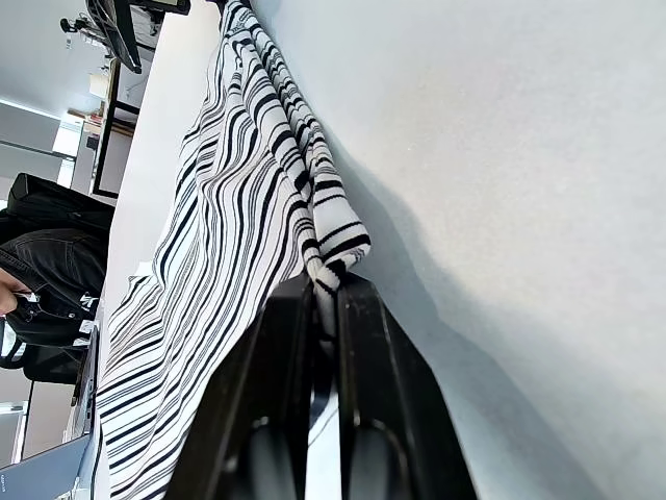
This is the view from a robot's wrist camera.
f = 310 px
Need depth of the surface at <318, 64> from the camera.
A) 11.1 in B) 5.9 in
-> B)
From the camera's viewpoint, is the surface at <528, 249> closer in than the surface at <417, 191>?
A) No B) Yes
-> B)
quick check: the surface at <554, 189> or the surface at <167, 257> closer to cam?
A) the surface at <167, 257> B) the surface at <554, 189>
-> B)
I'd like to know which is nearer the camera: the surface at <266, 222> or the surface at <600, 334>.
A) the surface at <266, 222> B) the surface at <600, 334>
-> B)
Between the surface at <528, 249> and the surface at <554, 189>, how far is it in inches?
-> 0.6 in
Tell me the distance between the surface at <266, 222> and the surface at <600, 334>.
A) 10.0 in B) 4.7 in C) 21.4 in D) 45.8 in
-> B)
